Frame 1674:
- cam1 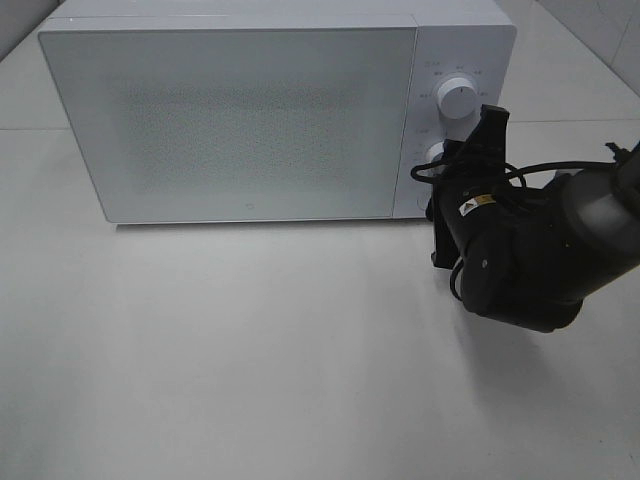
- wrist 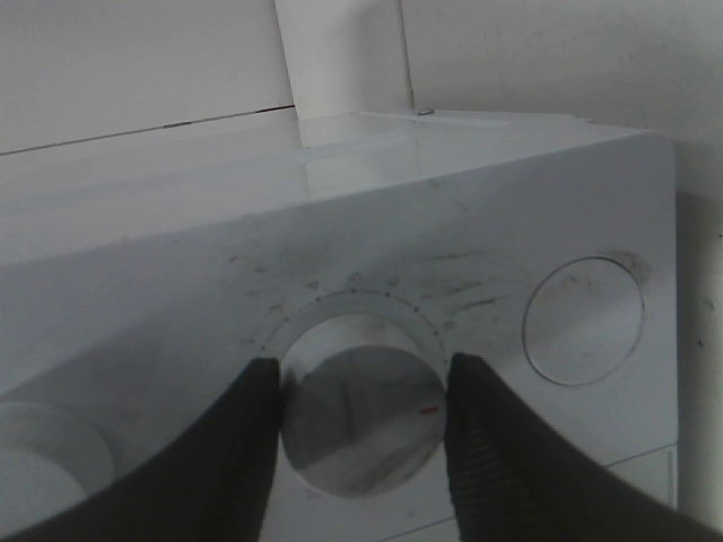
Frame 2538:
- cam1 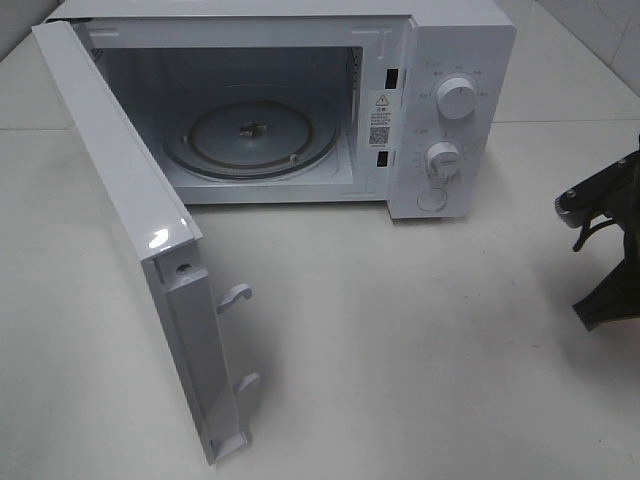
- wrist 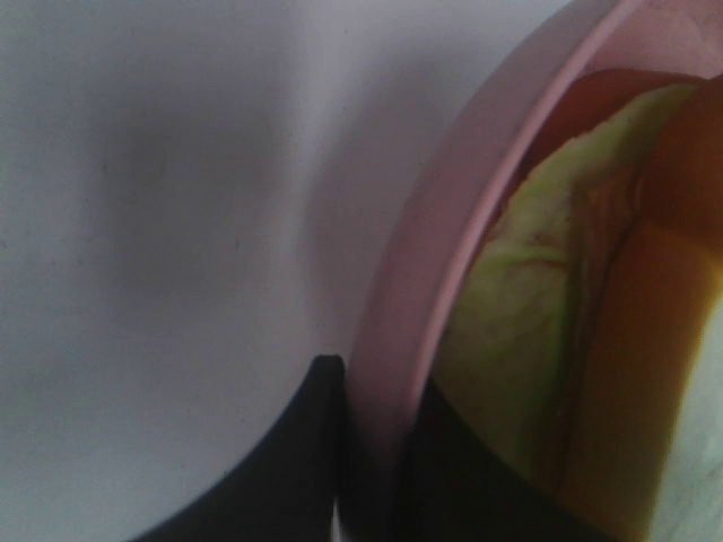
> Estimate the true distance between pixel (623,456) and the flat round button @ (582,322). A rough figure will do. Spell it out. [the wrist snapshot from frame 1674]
forty-six millimetres
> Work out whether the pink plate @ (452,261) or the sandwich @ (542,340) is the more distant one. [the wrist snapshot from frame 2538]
the sandwich
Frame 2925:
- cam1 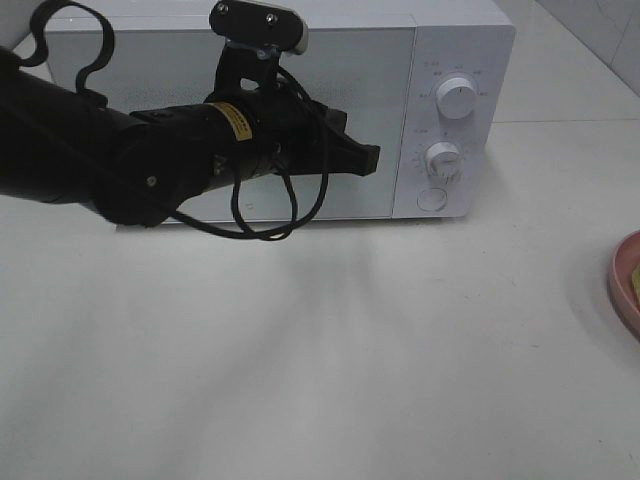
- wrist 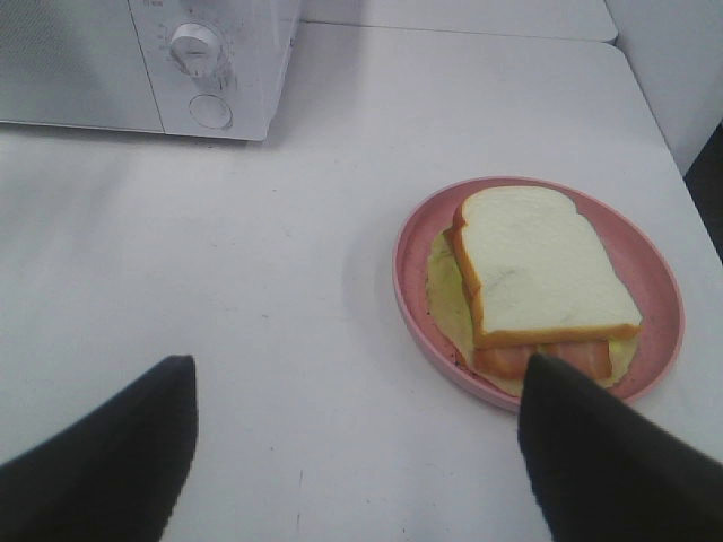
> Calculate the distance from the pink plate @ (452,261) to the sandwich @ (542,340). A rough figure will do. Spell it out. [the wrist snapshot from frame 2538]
forty-three millimetres
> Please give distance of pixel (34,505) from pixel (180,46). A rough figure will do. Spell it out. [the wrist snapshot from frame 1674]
seven hundred eighty-five millimetres
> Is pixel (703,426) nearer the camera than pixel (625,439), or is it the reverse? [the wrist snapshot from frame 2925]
pixel (625,439)
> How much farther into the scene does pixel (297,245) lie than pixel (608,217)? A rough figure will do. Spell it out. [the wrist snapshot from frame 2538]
eighty-six millimetres
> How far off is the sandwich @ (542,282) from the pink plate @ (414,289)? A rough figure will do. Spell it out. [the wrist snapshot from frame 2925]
ninety-three millimetres
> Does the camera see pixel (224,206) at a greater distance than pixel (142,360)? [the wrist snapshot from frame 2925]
yes
